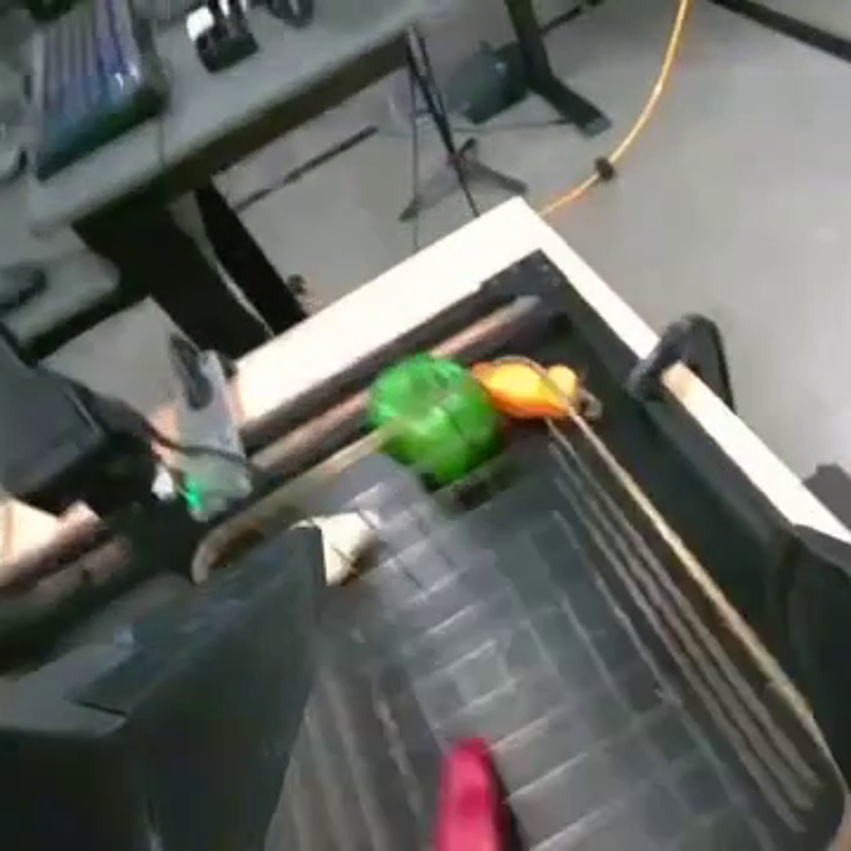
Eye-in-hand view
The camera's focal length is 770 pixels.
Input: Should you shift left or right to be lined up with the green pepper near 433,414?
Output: Left, judging by the image.
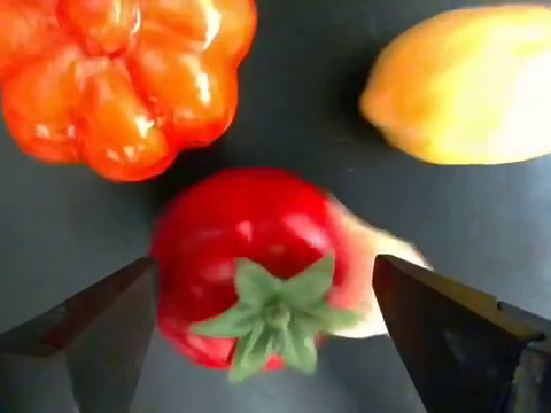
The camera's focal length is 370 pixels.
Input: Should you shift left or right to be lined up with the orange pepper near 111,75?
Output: Left, judging by the image.
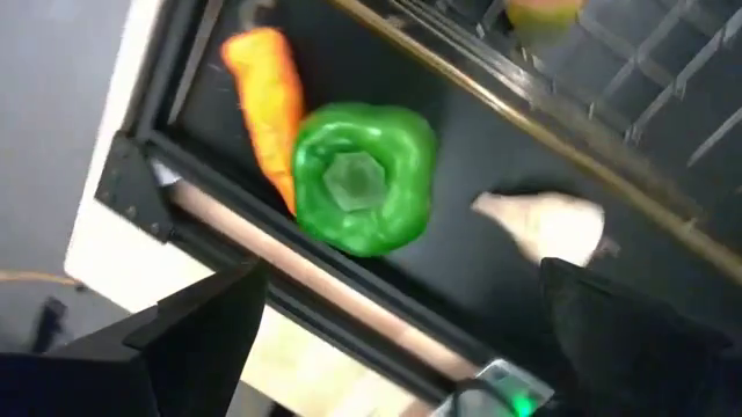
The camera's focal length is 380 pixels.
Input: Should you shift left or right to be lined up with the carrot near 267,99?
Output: Left, judging by the image.
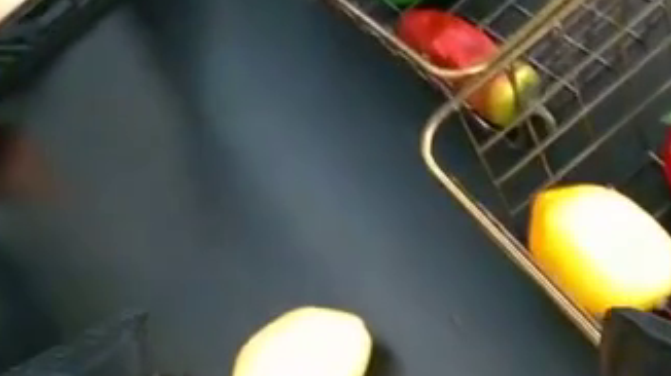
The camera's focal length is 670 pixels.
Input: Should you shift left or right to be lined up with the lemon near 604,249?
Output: Right, judging by the image.
